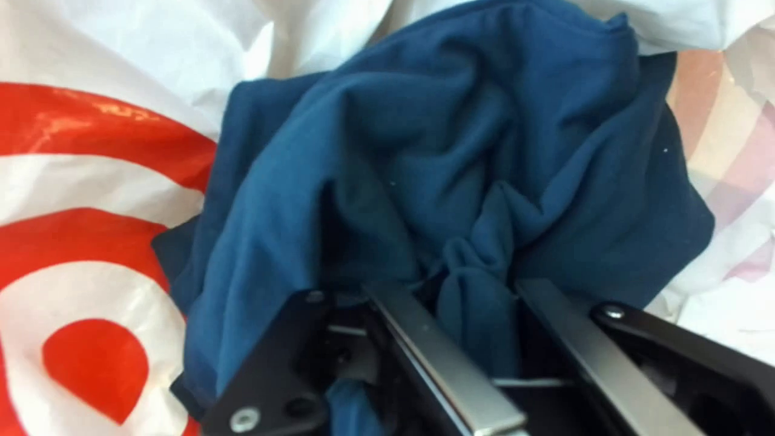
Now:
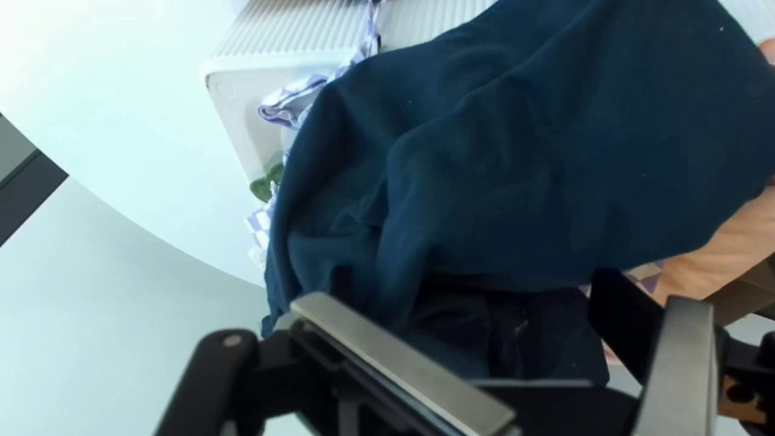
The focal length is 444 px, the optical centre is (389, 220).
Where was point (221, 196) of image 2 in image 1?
out of view
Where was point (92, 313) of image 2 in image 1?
out of view
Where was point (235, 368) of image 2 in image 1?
on the gripper
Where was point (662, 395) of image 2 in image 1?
on the gripper
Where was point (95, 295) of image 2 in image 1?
out of view
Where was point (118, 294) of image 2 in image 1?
out of view
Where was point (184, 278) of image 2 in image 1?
out of view
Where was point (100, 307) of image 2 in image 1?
out of view
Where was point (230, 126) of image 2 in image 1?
out of view
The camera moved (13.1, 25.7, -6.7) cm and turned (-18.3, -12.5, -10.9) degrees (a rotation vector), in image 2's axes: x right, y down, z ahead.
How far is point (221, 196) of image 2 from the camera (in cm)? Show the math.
Match in image 1: out of view, so can't triangulate
Estimated depth ≈ 61.5 cm
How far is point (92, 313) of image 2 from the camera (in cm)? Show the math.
Match in image 1: out of view, so can't triangulate
Estimated depth ≈ 106.4 cm
